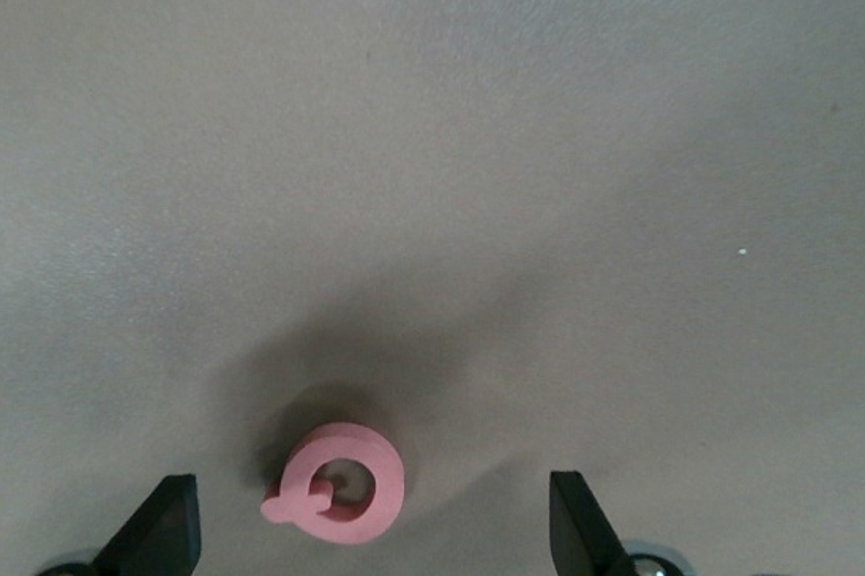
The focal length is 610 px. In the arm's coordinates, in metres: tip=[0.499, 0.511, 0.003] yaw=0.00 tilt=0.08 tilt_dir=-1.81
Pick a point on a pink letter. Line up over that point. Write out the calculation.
Pink letter: at (337, 482)
Where the gripper would land: (373, 485)
Error right in the picture: about -0.010 m
Error up in the picture: about 0.000 m
Picture right, in the arm's axes = (cos(yaw), sin(yaw)) = (cos(0.00), sin(0.00)) = (1.000, 0.000)
Picture up, in the arm's axes = (-sin(yaw), cos(yaw)) = (0.000, 1.000)
Move = error right * picture right + error up * picture up = -0.010 * (1.000, 0.000) + 0.000 * (0.000, 1.000) = (-0.010, 0.000) m
New position = tip + move = (0.499, 0.511) + (-0.010, 0.000) = (0.489, 0.511) m
Distance to move = sqrt((-0.010)^2 + 0.000^2) = 0.010 m
Lined up already (within 0.02 m)? 0.010 < 0.02, so yes
